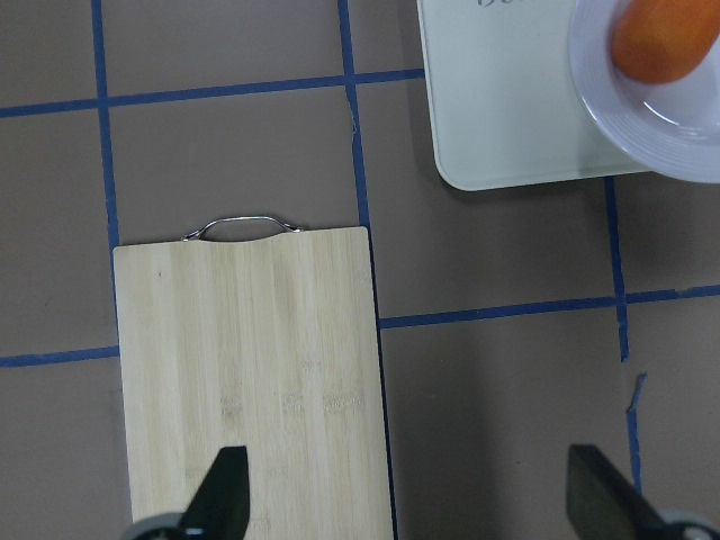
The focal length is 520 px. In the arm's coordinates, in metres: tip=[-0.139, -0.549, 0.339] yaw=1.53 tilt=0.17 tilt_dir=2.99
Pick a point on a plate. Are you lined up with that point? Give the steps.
Plate: pixel (664, 124)
Going straight down, the gripper lands at: (373, 353)
Gap right in the image ~ 0.256 m
Gap up in the image ~ 0.200 m
Image right, in the arm's axes = (cos(yaw), sin(yaw)) = (cos(1.53), sin(1.53)) = (0.041, 0.999)
Image up, in the arm's axes = (-sin(yaw), cos(yaw)) = (-0.999, 0.041)
Move = gap right * image right + gap up * image up = 0.256 * (0.041, 0.999) + 0.200 * (-0.999, 0.041) = (-0.189, 0.264) m
Target = tip + move = (-0.139, -0.549) + (-0.189, 0.264) = (-0.328, -0.285) m
Distance to move = sqrt((-0.189)**2 + 0.264**2) = 0.325 m
Lined up (within 0.02 m)? 0.325 >= 0.02, so no
